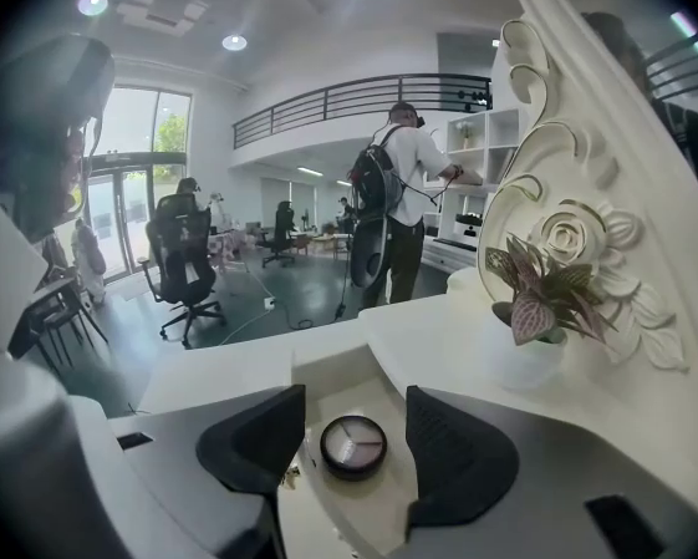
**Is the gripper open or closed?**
Open

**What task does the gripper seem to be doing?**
Picking up or placing a makeup compact

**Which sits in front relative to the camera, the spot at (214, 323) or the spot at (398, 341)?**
the spot at (398, 341)

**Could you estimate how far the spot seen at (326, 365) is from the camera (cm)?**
about 17.1 centimetres

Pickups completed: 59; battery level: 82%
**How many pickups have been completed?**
59 pickups have been completed.

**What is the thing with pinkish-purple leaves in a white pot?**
A potted plant

